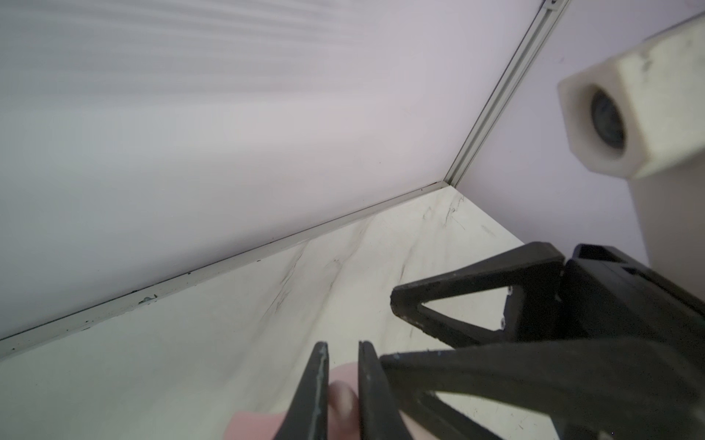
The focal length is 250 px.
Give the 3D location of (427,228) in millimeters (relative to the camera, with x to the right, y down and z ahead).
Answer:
(155, 21, 478)

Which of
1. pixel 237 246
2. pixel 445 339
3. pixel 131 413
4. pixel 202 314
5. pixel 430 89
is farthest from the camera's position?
pixel 430 89

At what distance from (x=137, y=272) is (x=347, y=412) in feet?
1.03

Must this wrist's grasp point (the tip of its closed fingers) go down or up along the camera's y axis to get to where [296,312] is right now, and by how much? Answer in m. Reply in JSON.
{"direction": "down", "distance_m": 0.059}

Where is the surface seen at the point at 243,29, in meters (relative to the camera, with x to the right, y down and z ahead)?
(-0.084, -0.143, 0.201)

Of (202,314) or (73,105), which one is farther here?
(202,314)

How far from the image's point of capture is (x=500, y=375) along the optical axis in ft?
0.24

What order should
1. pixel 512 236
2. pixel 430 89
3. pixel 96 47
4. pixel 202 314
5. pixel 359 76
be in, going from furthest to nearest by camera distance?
pixel 512 236, pixel 430 89, pixel 359 76, pixel 202 314, pixel 96 47

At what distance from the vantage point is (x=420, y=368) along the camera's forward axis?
0.08 m

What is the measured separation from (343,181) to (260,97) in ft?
0.63

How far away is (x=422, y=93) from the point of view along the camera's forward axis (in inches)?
15.40

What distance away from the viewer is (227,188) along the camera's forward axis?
0.935ft

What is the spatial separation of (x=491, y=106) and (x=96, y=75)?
0.63 m

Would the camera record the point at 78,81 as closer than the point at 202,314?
Yes

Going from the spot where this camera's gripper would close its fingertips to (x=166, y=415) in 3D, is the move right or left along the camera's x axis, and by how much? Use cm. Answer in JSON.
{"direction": "left", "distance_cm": 15.6}

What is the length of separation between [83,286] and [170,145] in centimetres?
17.2

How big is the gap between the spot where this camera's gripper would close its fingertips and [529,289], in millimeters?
86

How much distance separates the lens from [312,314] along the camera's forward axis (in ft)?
1.01

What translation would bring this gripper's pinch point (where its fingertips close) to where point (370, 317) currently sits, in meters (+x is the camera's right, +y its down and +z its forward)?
(0.030, 0.072, 0.228)

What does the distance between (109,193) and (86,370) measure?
0.15 m

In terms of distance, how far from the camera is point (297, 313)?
303 millimetres

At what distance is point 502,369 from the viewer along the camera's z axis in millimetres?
73

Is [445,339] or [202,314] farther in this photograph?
[202,314]

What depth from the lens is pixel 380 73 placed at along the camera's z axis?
1.034 feet

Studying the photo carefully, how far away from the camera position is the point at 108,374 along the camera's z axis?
222 millimetres

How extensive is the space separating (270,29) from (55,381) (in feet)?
1.11

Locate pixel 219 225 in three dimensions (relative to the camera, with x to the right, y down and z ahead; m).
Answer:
(-0.159, 0.010, 0.311)
